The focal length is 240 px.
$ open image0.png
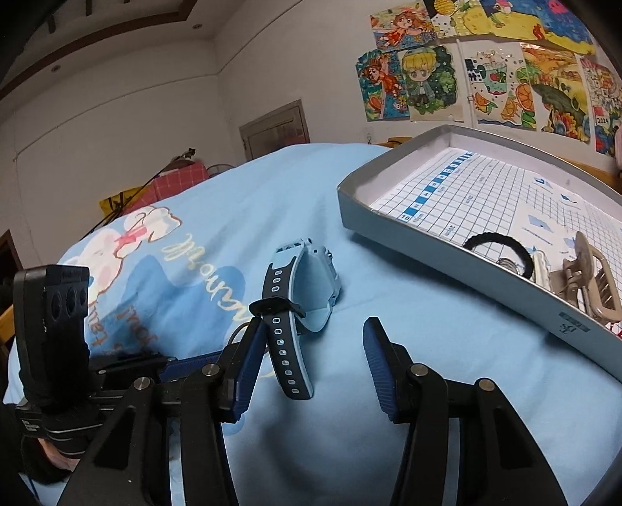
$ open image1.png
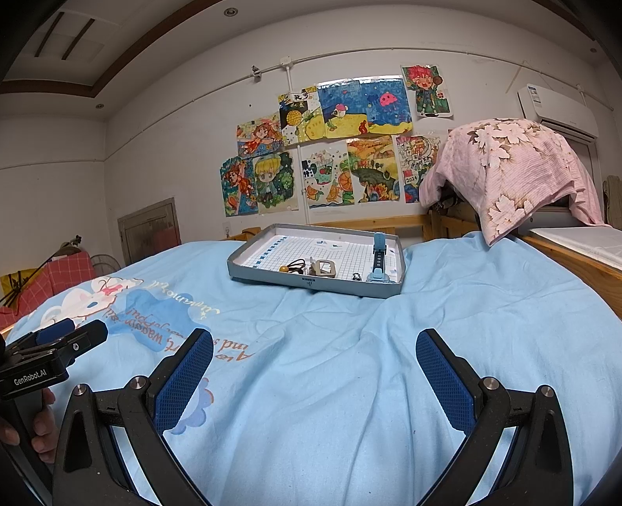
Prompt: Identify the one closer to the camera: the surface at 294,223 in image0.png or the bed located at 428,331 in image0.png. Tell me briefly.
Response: Looks like the bed located at 428,331 in image0.png.

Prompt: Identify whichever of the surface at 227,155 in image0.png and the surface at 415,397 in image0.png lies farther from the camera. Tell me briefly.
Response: It would be the surface at 227,155 in image0.png.

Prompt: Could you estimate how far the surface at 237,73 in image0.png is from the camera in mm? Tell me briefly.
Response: Approximately 1647 mm.

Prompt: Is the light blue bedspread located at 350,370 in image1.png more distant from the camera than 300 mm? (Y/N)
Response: N

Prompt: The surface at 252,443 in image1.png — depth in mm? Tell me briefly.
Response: It's 126 mm away.

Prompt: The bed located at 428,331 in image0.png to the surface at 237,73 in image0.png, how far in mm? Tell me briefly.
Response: roughly 2361 mm

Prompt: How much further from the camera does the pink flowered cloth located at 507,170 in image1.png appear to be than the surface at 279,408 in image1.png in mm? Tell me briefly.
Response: 236 mm.

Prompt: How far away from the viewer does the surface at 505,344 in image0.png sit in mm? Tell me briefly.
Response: It's roughly 97 mm from the lens.

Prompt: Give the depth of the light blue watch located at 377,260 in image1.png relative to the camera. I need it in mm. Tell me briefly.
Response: Its depth is about 415 mm.

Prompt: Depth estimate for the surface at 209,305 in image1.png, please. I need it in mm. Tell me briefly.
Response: Looks like 414 mm.

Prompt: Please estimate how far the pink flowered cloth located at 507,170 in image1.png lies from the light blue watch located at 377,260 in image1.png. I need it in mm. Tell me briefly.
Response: 403 mm or so.

